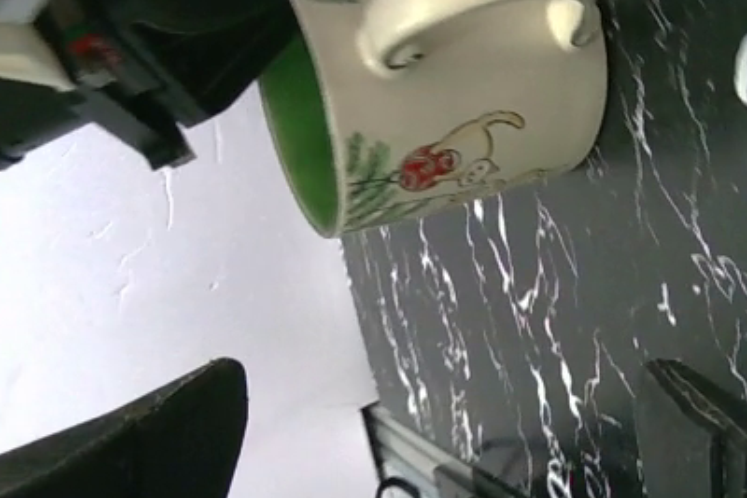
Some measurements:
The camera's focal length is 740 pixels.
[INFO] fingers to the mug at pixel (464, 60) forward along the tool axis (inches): 5.4
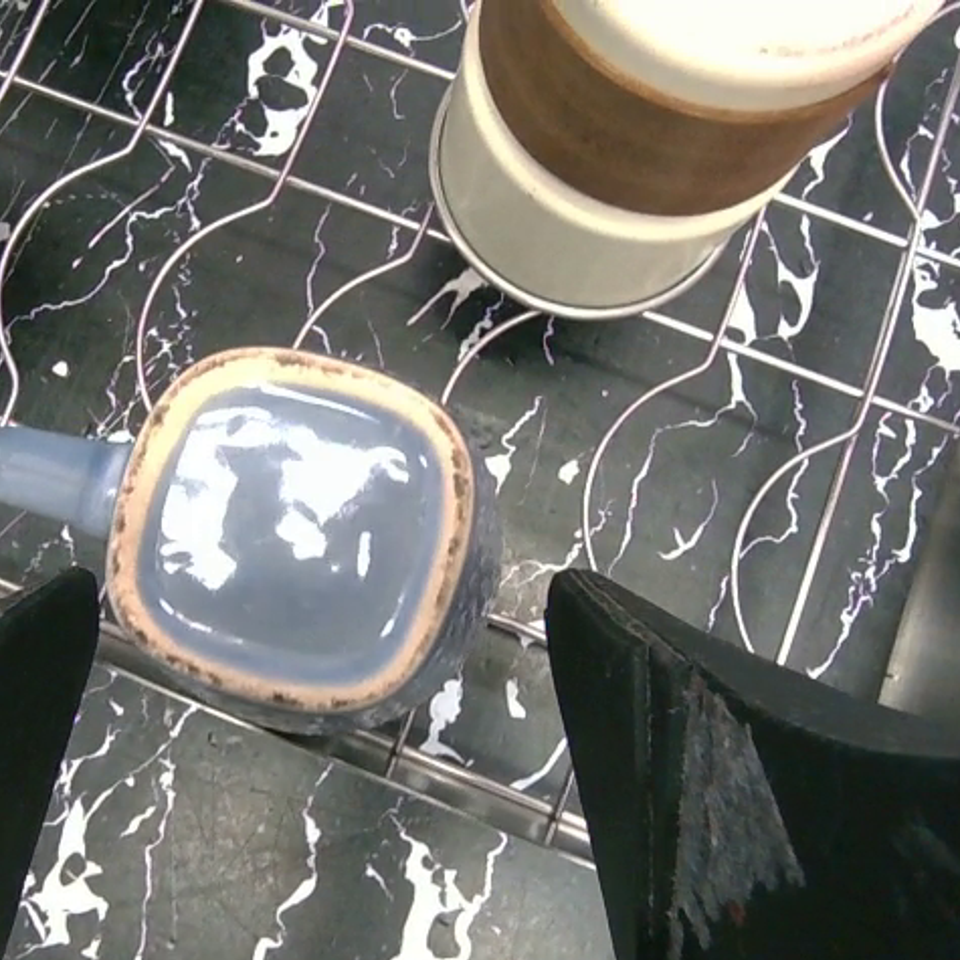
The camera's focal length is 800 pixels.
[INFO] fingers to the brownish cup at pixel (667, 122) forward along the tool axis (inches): 1.4
